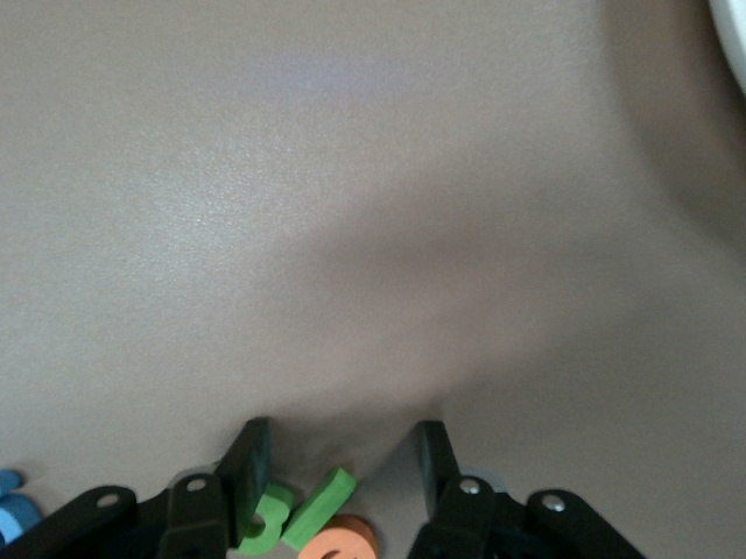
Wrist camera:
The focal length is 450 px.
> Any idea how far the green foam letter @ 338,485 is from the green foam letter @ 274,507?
As the crow flies, the green foam letter @ 338,485 to the green foam letter @ 274,507 is 2.3 centimetres.
